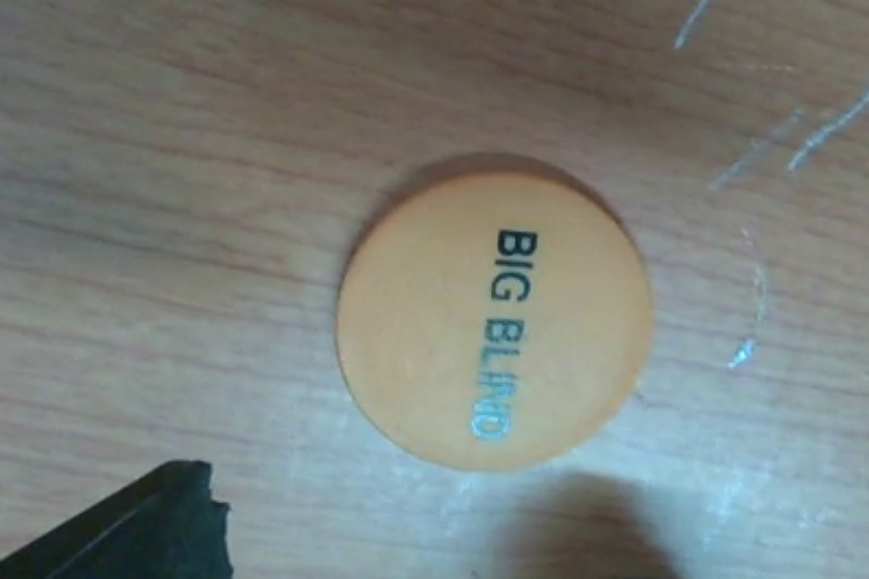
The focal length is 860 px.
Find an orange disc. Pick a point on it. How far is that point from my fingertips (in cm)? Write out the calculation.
Where the fingertips would meet: pixel (572, 518), depth ≈ 9.5 cm
Orange disc: pixel (492, 313), depth ≈ 13.1 cm
Ahead = object depth - fingertip depth = 13.1 - 9.5 = 3.6 cm
Right of the fingertips ≈ -1.2 cm
Down from the fingertips ≈ -1.8 cm
Distance = √(ahead² + right² + down²) = √(3.6² + (-1.2)² + (-1.8)²) = 4.2 cm
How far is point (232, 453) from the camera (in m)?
0.132
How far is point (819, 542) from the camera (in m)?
0.156
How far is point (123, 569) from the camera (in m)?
0.073
